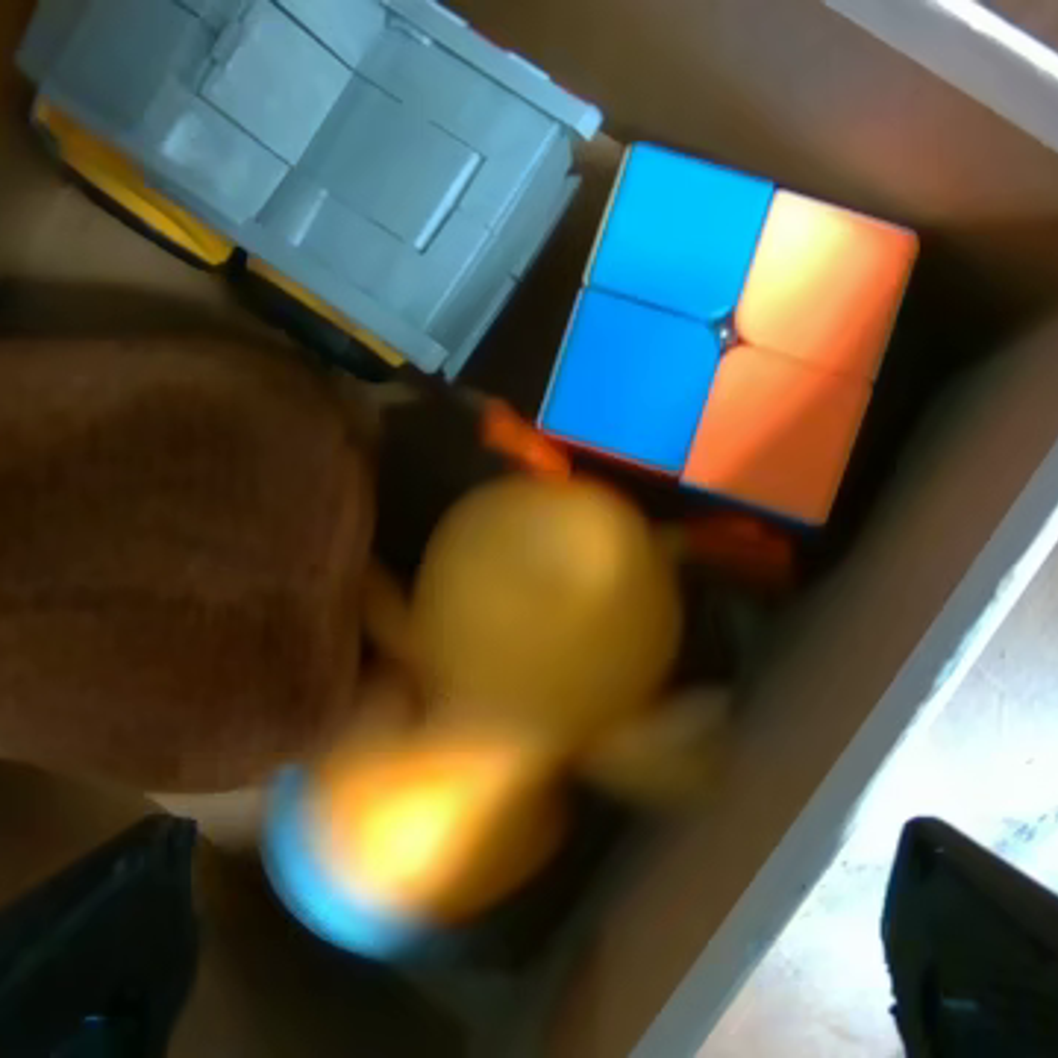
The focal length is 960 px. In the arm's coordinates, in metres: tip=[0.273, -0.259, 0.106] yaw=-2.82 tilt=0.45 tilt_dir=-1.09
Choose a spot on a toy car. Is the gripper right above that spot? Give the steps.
Toy car: pixel (315, 136)
Spot straight below the gripper: (550, 726)
Gap right in the image ≈ -0.035 m
Gap up in the image ≈ 0.090 m
Image right, in the arm's axes = (cos(yaw), sin(yaw)) = (cos(-2.82), sin(-2.82)) = (-0.949, -0.316)
Image up, in the arm's axes = (-sin(yaw), cos(yaw)) = (0.316, -0.949)
Move = gap right × image right + gap up × image up = -0.035 × (-0.949, -0.316) + 0.090 × (0.316, -0.949) = (0.062, -0.074) m
Target = tip + move = (0.273, -0.259) + (0.062, -0.074) = (0.335, -0.333) m
Length of the move = √(0.062² + (-0.074)²) = 0.097 m
Lined up (within 0.02 m)? 0.097 ≥ 0.02, so no
